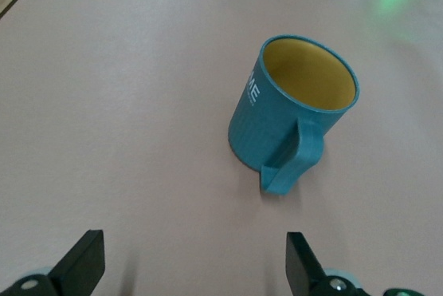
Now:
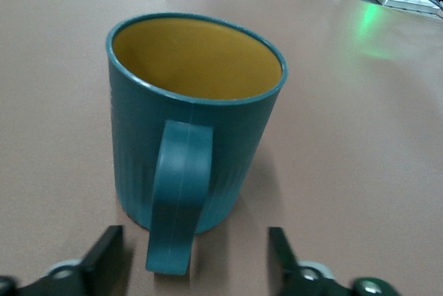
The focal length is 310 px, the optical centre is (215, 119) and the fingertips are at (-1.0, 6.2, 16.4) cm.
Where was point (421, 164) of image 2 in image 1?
[422, 136]
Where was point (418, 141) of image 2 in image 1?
[423, 119]
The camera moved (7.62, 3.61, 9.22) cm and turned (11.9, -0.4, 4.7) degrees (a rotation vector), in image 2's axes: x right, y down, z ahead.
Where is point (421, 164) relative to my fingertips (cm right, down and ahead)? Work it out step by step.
Match in image 1: (422, 136)
Lens distortion: small, but the point shifts too little to triangulate reliably
Depth ≈ 25.9 cm
Right of the camera ≈ 17.4 cm
Down from the camera ≈ 3.8 cm
Offset = (right, down, depth) - fingertips = (17.4, 3.8, 25.9) - (-1.0, 6.2, 16.4) = (18.4, -2.4, 9.5) cm
Is that point where the fingertips would close? no
